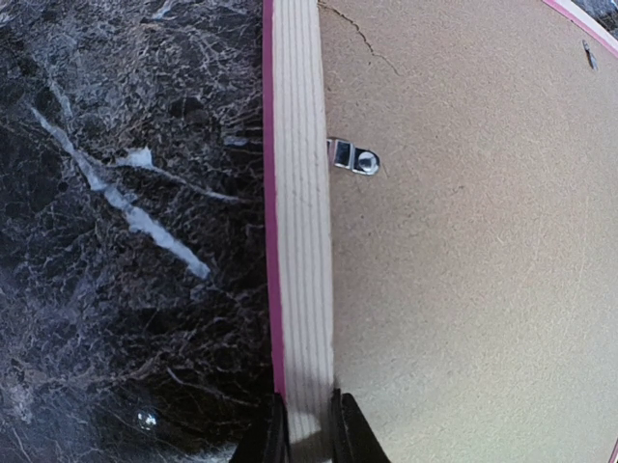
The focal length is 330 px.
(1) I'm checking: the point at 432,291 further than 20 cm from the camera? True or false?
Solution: false
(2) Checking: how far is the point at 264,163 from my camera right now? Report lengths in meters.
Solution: about 0.101 m
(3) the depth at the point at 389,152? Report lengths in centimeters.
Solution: about 10.6 cm
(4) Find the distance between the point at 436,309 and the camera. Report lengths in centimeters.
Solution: about 11.1 cm
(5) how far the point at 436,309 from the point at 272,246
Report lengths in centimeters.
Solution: about 6.5 cm
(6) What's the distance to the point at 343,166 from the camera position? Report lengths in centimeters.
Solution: about 10.2 cm
